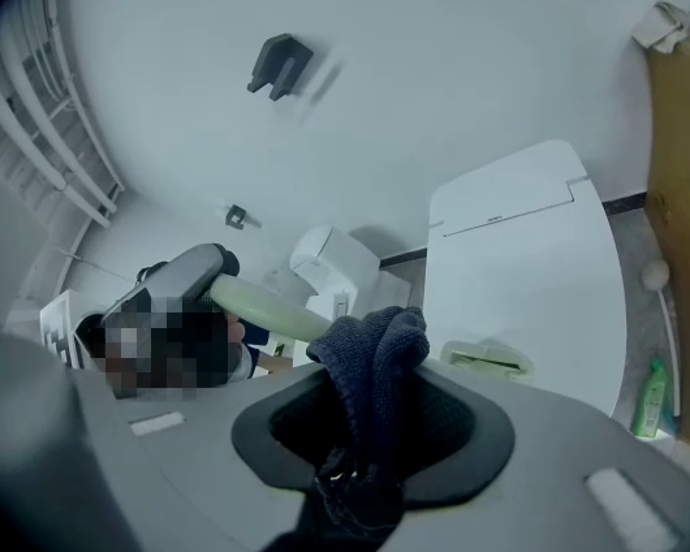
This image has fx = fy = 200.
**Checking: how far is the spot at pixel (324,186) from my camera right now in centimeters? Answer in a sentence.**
The spot at pixel (324,186) is at a depth of 86 cm.

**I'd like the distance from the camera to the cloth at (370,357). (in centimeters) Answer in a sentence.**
The cloth at (370,357) sits 9 cm from the camera.

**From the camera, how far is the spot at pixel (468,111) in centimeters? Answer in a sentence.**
Looking through the camera, the spot at pixel (468,111) is about 36 cm away.

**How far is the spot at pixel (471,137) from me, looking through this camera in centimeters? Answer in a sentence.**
The estimated depth of the spot at pixel (471,137) from the camera is 42 cm.

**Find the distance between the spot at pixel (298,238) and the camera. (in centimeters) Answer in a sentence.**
The spot at pixel (298,238) has a depth from the camera of 148 cm.

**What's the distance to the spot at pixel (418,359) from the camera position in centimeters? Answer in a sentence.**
The camera is separated from the spot at pixel (418,359) by 9 cm.

